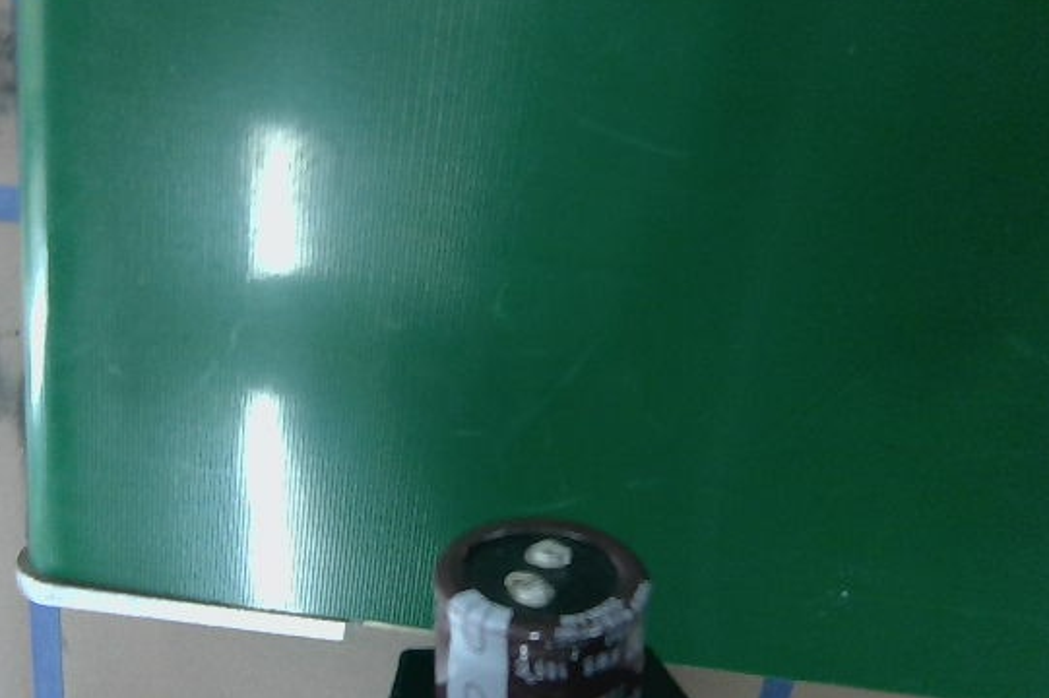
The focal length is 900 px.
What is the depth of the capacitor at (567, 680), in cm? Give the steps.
Actual span ≈ 2.8 cm
Edge pixels: (437, 680), (640, 680)
Apparent span = 640 - 437 = 203 px
Distance from the camera = focal length * actual span / apparent span = 900 * 2.8 / 203 = 12.4 cm
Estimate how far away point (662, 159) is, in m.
0.18
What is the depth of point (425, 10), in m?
0.17
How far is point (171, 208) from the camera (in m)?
0.18
